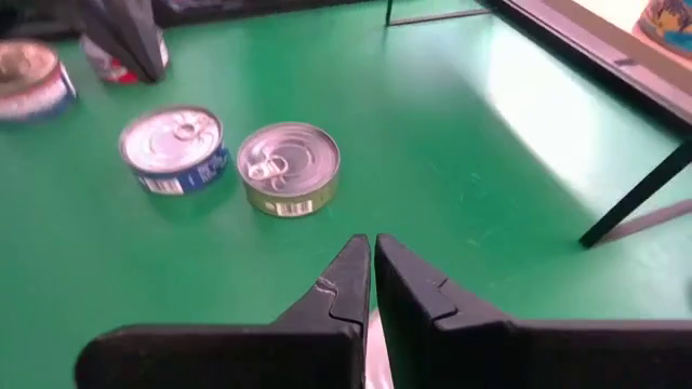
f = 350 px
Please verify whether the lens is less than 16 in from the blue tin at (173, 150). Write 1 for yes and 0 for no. 1
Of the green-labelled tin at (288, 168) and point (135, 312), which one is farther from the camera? the green-labelled tin at (288, 168)
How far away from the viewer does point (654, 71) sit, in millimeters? 215 mm
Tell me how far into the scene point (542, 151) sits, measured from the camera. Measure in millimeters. 362 mm
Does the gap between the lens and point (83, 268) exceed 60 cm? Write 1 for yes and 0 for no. 0
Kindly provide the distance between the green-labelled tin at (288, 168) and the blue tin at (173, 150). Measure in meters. 0.099 m
